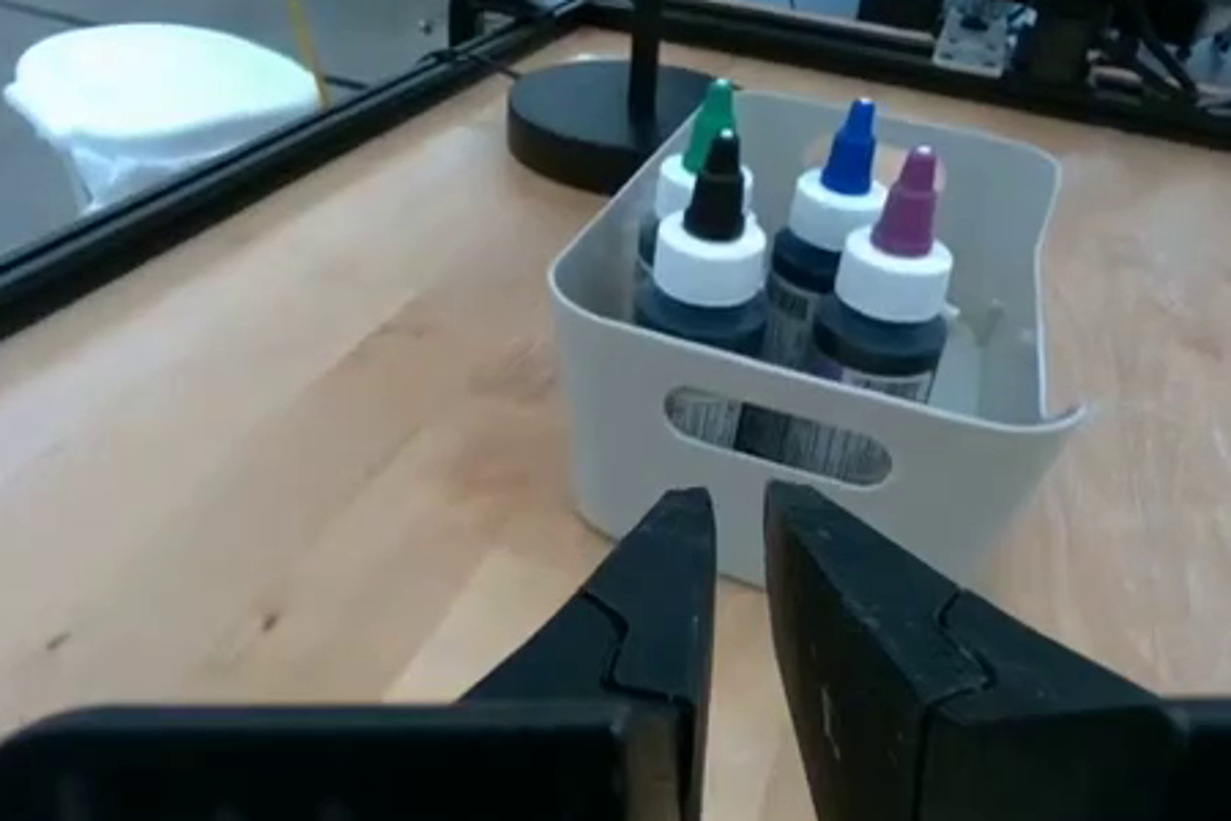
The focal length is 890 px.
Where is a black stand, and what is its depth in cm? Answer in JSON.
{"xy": [597, 110], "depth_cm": 49.2}
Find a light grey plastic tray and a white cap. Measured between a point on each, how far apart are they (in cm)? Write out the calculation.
Light grey plastic tray: at (975, 447), depth ~ 20.3 cm
White cap: at (707, 272), depth ~ 21.9 cm
Difference in the image plane ~ 7.3 cm
Depth difference = 21.9 - 20.3 = 1.6 cm
Straight-line distance = sqrt(difference in the image plane**2 + depth difference**2) = sqrt(7.3**2 + 1.6**2) = 7.5 cm
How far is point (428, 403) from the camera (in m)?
0.315
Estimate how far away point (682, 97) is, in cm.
52.4
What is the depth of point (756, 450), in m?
0.245
